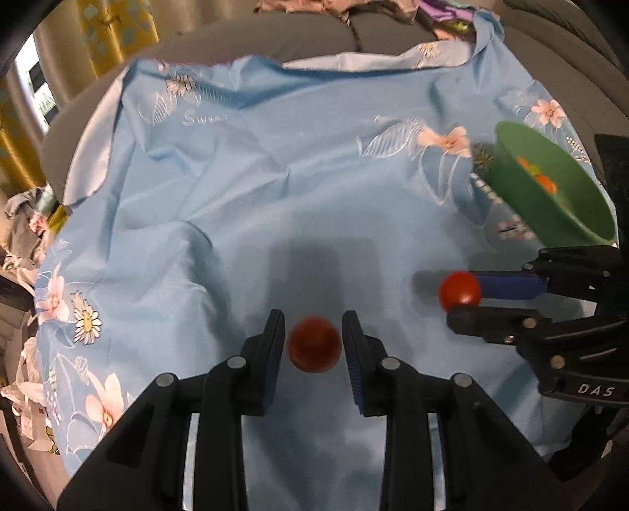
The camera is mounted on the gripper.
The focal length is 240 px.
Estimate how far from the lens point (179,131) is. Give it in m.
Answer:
0.32
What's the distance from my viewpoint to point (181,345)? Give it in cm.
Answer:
15
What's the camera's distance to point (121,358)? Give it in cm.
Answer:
15
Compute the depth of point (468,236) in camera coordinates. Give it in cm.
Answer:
20
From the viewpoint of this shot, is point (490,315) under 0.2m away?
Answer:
yes
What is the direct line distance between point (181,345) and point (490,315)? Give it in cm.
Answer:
20
